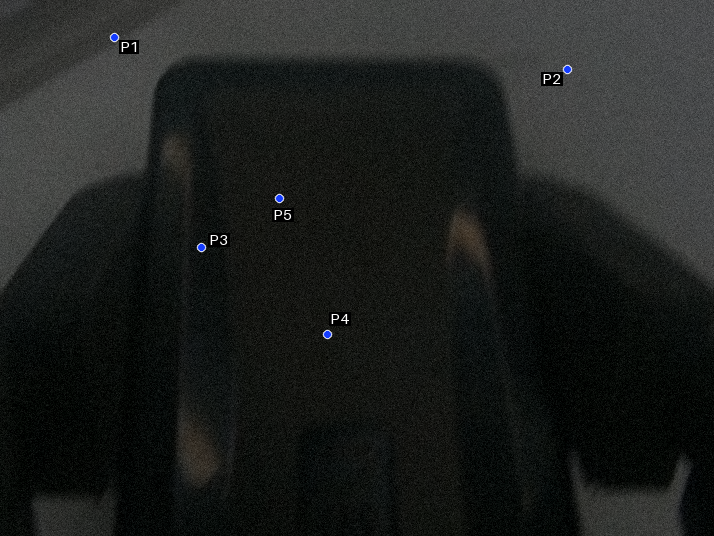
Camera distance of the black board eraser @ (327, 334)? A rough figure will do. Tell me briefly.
The black board eraser @ (327, 334) sits about 3 inches away.
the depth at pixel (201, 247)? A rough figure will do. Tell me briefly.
Roughly 3 inches.
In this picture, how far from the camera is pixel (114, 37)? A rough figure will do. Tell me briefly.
Close to 6 inches.
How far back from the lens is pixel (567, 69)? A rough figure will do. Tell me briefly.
Its depth is about 6 inches.
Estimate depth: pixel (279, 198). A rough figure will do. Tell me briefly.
I'd say 3 inches.
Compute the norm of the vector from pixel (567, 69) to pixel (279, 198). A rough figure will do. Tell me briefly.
roughly 3 inches
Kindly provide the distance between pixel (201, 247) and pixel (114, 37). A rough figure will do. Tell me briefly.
The distance is about 3 inches.
